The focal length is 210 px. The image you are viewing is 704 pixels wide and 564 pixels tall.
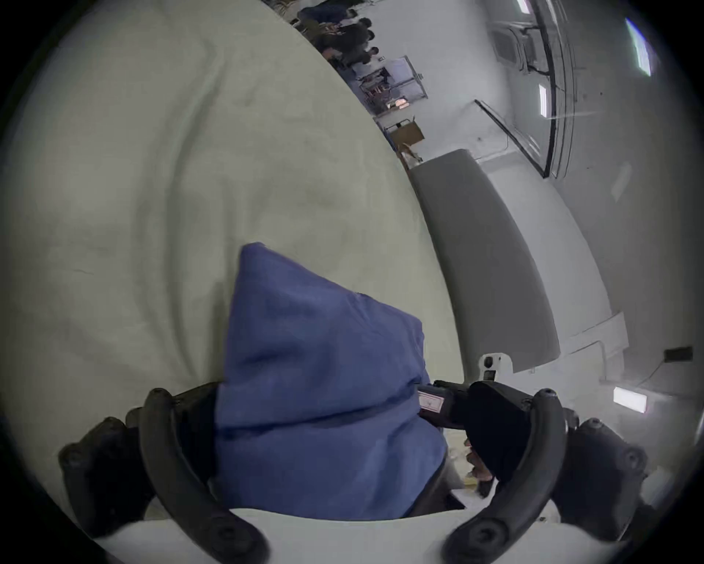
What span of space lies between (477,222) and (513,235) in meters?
0.217

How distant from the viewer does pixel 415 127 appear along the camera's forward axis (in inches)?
169.40

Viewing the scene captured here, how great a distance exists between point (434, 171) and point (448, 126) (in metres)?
7.192

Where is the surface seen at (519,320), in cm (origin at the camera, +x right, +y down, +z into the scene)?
(76.7, 17.4, 75.5)

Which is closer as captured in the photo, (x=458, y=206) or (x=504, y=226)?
(x=504, y=226)

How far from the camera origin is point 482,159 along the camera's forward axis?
580.1 centimetres

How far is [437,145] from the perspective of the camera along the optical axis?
21.278ft

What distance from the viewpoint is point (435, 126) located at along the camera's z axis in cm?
574.6

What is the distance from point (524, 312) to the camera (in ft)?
2.459

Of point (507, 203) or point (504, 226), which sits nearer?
point (504, 226)

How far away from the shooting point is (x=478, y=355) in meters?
0.815

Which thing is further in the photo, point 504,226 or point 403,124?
point 403,124

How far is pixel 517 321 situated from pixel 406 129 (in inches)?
217.91

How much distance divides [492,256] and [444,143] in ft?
26.374

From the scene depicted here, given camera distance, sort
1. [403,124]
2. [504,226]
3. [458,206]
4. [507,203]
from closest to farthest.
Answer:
[504,226] → [458,206] → [403,124] → [507,203]

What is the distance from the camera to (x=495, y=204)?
37.73 inches

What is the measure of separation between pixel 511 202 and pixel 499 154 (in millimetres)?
1872

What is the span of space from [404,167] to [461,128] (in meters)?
4.484

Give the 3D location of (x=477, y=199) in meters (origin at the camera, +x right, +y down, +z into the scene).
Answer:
(0.740, -0.491, 1.028)

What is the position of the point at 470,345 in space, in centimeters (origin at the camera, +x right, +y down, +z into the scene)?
(55.4, 29.4, 85.2)

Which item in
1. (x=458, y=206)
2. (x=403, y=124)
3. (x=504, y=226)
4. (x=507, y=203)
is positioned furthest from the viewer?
(x=507, y=203)

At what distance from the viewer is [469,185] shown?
1081mm

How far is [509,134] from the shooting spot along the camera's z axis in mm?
3820
